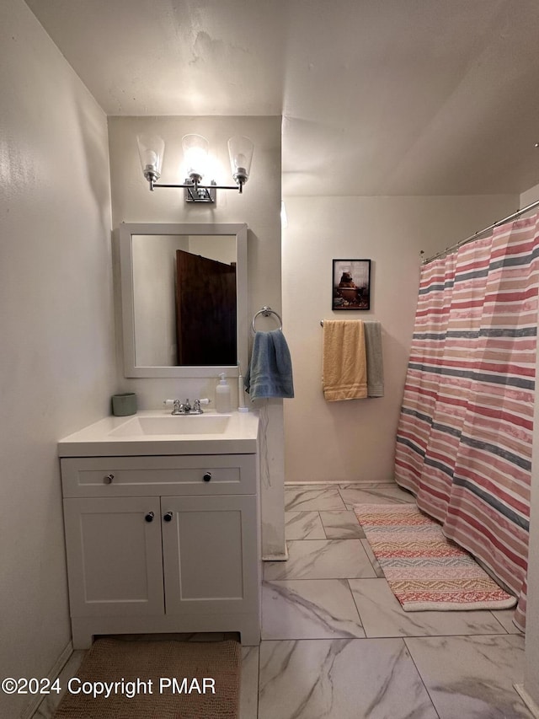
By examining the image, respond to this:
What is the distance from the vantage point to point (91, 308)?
1.36 meters

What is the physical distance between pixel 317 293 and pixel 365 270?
0.42 meters

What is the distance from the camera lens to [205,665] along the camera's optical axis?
1088mm

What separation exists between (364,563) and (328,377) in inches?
46.9

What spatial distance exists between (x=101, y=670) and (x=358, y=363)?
2.07 meters

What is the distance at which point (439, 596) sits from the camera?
1.39 metres

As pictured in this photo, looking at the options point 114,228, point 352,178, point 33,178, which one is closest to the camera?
point 33,178

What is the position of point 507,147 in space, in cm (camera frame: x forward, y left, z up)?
(174, -136, 121)

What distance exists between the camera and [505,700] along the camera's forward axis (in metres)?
1.00

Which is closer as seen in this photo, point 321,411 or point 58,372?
point 58,372

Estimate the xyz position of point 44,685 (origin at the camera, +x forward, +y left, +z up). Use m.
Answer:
(1.02, 0.75, -1.09)

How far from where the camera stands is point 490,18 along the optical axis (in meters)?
1.04

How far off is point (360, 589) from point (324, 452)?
106cm

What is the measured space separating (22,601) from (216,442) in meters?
0.74

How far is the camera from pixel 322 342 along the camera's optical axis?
2.40m

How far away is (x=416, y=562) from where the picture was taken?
5.25 ft

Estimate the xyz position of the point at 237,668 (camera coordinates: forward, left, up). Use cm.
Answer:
(108, 11, -109)

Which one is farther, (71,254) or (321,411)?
(321,411)

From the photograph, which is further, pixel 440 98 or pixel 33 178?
pixel 440 98

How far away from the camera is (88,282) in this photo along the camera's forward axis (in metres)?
1.34

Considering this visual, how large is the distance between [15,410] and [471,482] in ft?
6.72

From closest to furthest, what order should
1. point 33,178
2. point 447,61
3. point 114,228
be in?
point 33,178
point 447,61
point 114,228

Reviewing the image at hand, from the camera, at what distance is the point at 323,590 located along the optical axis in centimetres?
144
